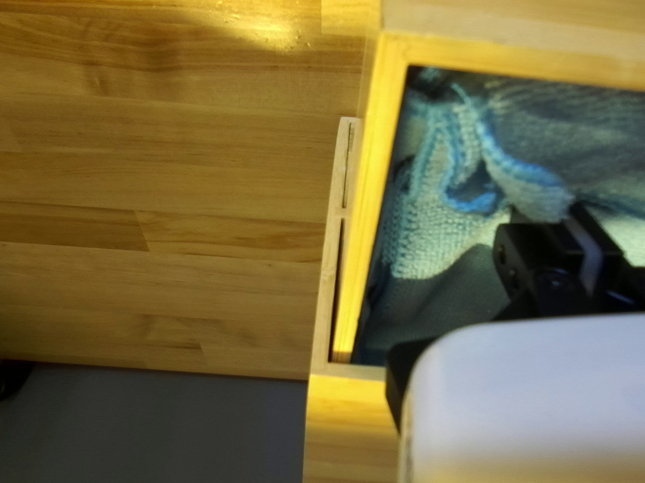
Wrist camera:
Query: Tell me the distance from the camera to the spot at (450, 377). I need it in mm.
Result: 69 mm
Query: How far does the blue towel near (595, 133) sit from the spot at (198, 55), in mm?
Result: 204 mm
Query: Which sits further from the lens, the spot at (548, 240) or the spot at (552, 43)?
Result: the spot at (548, 240)
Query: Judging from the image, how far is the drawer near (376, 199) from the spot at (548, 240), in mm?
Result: 50 mm
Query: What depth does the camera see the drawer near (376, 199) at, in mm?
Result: 108 mm
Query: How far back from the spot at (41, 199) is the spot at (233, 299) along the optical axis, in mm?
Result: 68 mm
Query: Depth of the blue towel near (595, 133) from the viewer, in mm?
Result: 116 mm
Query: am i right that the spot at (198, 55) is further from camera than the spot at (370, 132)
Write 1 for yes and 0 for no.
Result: 1
